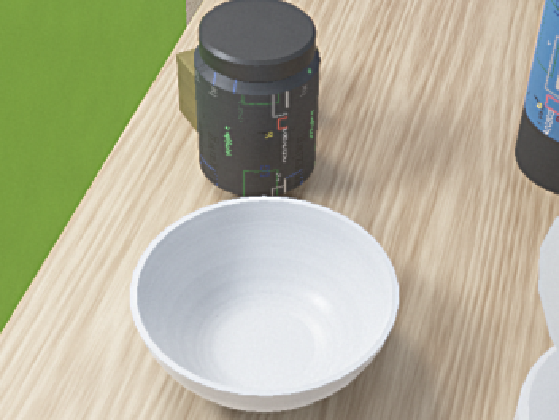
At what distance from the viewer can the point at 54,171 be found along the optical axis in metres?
1.442

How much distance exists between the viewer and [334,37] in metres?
0.808

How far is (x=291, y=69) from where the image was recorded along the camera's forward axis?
2.040ft

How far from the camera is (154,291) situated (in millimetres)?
584

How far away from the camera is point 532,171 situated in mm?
694

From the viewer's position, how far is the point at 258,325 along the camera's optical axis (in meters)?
0.605

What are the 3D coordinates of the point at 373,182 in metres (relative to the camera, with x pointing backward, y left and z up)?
(-0.696, -0.059, 0.017)

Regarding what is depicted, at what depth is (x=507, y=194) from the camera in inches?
27.15

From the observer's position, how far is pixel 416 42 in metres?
0.806

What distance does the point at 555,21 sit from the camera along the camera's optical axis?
627mm

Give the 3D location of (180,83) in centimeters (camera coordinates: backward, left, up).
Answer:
(-72.4, 6.3, 8.0)
